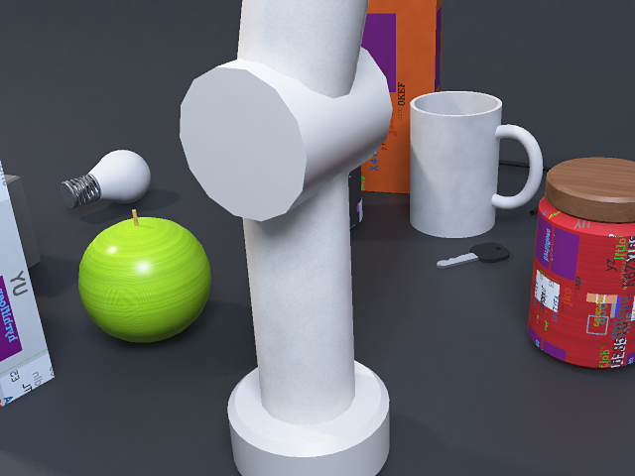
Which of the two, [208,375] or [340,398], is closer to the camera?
[340,398]

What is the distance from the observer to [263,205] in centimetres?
28.9

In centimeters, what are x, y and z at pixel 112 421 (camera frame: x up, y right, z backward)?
(-10.2, -11.3, -41.1)

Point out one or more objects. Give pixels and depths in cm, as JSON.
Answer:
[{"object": "bulb", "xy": [109, 180], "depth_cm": 66.0}, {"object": "jar", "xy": [585, 265], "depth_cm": 40.0}, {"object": "mug", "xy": [461, 163], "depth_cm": 56.7}, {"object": "key", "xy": [479, 254], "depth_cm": 56.1}]

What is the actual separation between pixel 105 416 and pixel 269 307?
15.0 centimetres

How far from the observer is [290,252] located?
0.31 metres

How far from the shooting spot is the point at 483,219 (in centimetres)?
59.5

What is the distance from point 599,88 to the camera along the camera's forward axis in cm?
96.4

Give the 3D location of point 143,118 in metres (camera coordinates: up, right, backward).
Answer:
(0.152, -0.221, -0.945)

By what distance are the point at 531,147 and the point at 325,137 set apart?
1.064ft

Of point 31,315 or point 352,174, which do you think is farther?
point 352,174

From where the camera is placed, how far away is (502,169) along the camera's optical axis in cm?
72.5

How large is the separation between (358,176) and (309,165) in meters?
0.33

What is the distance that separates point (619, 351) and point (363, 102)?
228mm

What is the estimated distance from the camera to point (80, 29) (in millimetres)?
1570

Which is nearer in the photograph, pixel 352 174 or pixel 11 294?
pixel 11 294

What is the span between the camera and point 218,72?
27.4 centimetres

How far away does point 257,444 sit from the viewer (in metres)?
0.34
